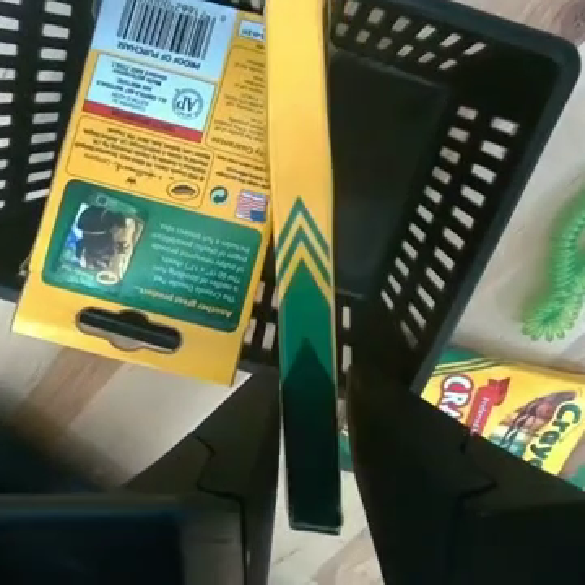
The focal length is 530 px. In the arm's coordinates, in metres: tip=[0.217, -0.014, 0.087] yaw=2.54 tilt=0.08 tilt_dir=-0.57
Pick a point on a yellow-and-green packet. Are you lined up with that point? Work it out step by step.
Yellow-and-green packet: pixel (298, 309)
Spot straight below the gripper: (318, 389)
Error right in the picture: about -0.004 m
Error up in the picture: about 0.024 m
Picture right, in the arm's axes = (cos(yaw), sin(yaw)) = (cos(2.54), sin(2.54)) = (-0.824, 0.566)
Picture up, in the arm's axes = (-sin(yaw), cos(yaw)) = (-0.566, -0.824)
Move = error right * picture right + error up * picture up = -0.004 * (-0.824, 0.566) + 0.024 * (-0.566, -0.824) = (-0.010, -0.022) m
Goal = tip + move = (0.217, -0.014) + (-0.010, -0.022) = (0.207, -0.036) m
Distance to move = sqrt((-0.010)^2 + (-0.022)^2) = 0.024 m
Lined up (within 0.02 m)? 0.024 >= 0.02, so no
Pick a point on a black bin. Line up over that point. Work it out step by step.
Black bin: pixel (463, 98)
Spot straight below the gripper: (318, 389)
Error right in the picture: about 0.044 m
Error up in the picture: about 0.057 m
Picture right, in the arm's axes = (cos(yaw), sin(yaw)) = (cos(2.54), sin(2.54)) = (-0.824, 0.566)
Picture up, in the arm's axes = (-sin(yaw), cos(yaw)) = (-0.566, -0.824)
Move = error right * picture right + error up * picture up = 0.044 * (-0.824, 0.566) + 0.057 * (-0.566, -0.824) = (-0.069, -0.022) m
Goal = tip + move = (0.217, -0.014) + (-0.069, -0.022) = (0.148, -0.036) m
Distance to move = sqrt((-0.069)^2 + (-0.022)^2) = 0.072 m
Lined up before moving (within 0.02 m)? 0.072 >= 0.02, so no
